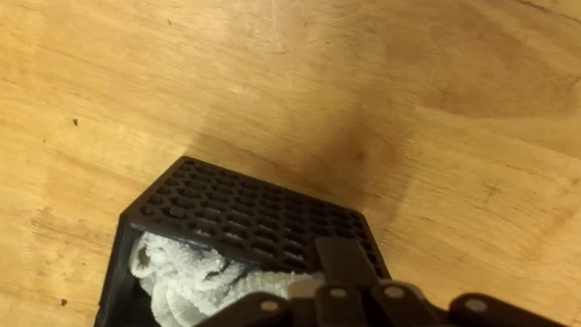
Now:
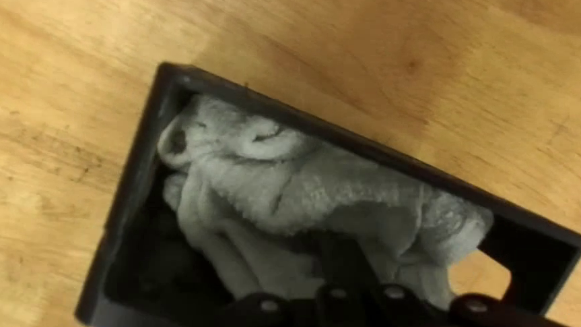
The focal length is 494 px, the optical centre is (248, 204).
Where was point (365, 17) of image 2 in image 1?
[318, 127]
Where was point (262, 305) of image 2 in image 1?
on the gripper
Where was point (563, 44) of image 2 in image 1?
[483, 126]
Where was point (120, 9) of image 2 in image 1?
[141, 145]
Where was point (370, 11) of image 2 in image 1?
[321, 122]
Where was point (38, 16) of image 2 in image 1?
[88, 156]
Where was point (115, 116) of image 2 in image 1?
hidden
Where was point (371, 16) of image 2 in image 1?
[322, 126]
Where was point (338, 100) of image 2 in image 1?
[307, 188]
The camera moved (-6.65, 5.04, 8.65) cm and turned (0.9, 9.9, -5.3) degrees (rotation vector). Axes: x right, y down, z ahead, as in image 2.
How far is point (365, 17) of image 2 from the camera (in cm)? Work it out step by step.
In image 1: (318, 127)
Lens distortion: small
Without the rotation = (318, 127) rotated by (-0.9, -9.9, 5.3) degrees = (239, 138)
Parallax in x = 239 - 365 = -126 px
Pixels from centre = 239 - 248 = -9 px
Depth = (focal length * move right - pixels from centre * move ahead) / parallax = (494 * (-6.65) - (-9) * 8.65) / (-126) = (-3285.1 - (-77.85)) / (-126) = -3207.25 / (-126) = 25.5 cm
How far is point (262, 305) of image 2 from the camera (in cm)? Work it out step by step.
In image 1: it moves with the camera, so can't triangulate
Depth ~ 11.9 cm
